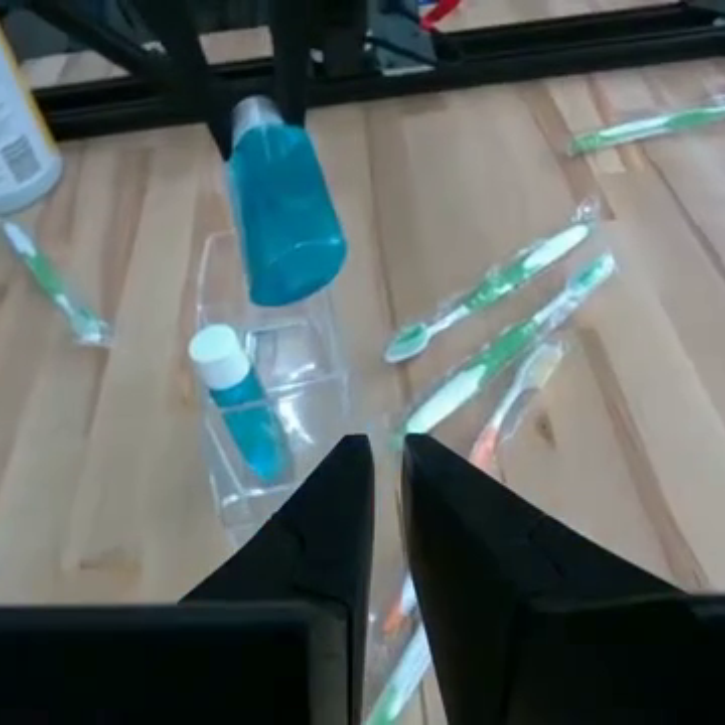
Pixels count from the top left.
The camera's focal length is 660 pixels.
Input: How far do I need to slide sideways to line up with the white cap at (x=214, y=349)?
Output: left 6.2 cm
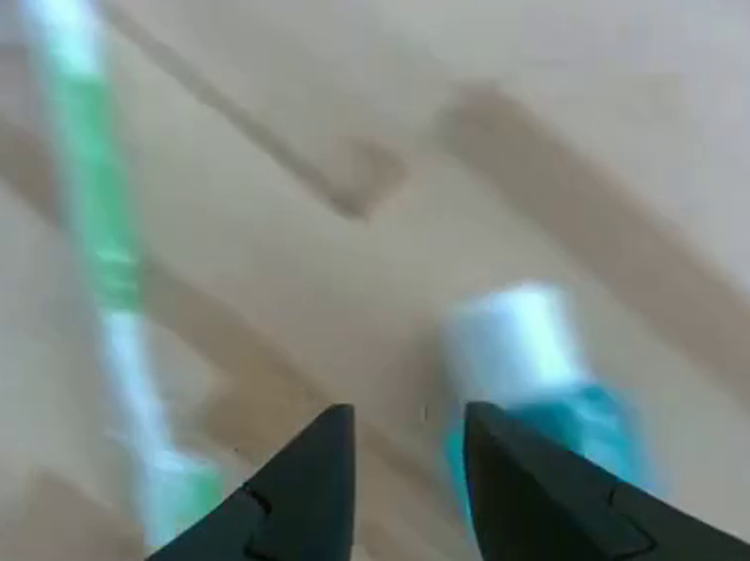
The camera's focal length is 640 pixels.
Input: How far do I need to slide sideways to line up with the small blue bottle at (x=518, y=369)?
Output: right 2.3 cm
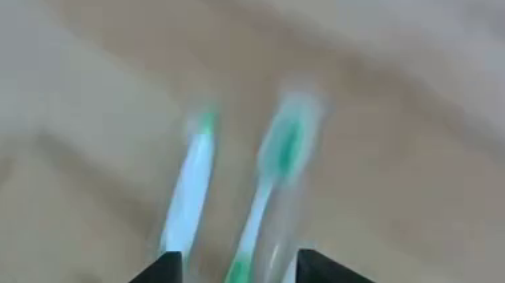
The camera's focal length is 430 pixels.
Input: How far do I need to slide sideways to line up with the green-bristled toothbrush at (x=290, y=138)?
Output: right 2.5 cm
